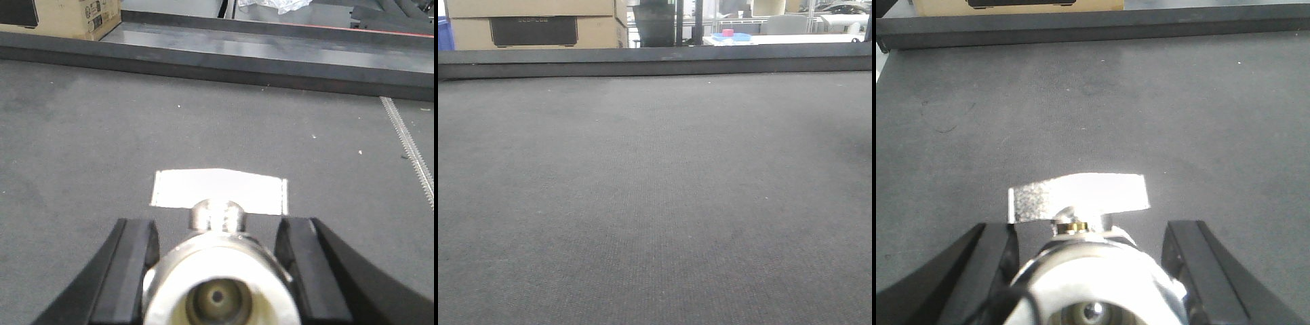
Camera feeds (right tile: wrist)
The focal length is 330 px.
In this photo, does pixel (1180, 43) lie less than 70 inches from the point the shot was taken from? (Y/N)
Y.
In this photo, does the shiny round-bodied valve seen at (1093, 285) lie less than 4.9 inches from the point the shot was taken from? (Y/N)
Y.
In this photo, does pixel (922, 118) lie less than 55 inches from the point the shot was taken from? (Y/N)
Y.
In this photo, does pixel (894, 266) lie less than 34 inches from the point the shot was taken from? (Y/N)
Y.
